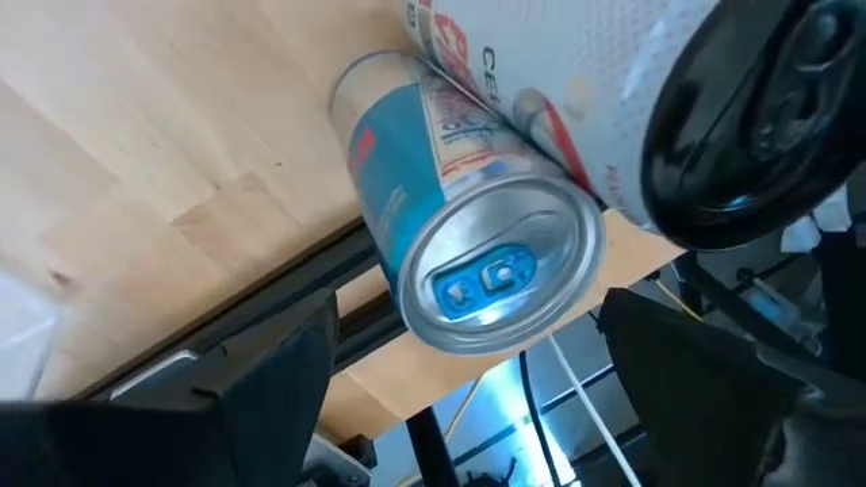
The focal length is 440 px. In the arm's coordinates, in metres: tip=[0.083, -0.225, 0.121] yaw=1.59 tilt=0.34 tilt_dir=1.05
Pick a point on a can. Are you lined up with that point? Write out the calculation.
Can: at (524, 236)
Where the gripper would land: (471, 315)
Gap right in the image: about 0.011 m
Gap up in the image: about 0.021 m
Image right, in the arm's axes = (cos(yaw), sin(yaw)) = (cos(1.59), sin(1.59)) = (-0.019, 1.000)
Image up, in the arm's axes = (-sin(yaw), cos(yaw)) = (-1.000, -0.019)
Move = gap right * image right + gap up * image up = 0.011 * (-0.019, 1.000) + 0.021 * (-1.000, -0.019) = (-0.021, 0.011) m
New position = tip + move = (0.083, -0.225) + (-0.021, 0.011) = (0.062, -0.214) m
Length of the move = sqrt((-0.021)^2 + 0.011^2) = 0.024 m
Lined up (within 0.02 m)? 0.024 >= 0.02, so no
